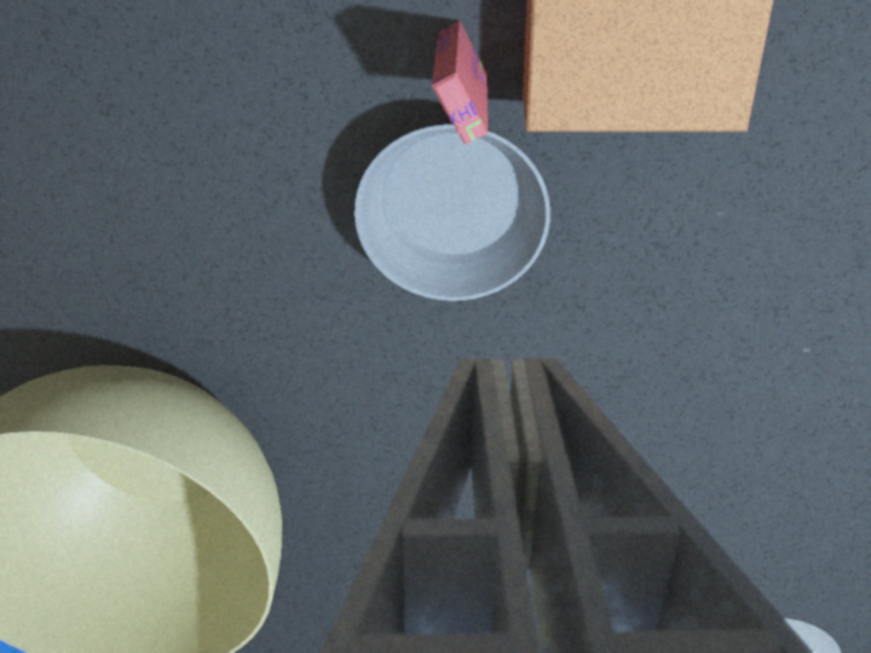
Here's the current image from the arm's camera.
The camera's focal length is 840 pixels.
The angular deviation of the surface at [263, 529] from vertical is 1°.
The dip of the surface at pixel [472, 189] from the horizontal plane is 0°.
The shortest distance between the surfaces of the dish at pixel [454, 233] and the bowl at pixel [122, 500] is 8.5 cm.
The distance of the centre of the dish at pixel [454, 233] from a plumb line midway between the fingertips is 6.8 cm.
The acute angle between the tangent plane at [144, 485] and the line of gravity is 90°.
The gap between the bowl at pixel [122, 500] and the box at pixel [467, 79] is 14.4 cm.
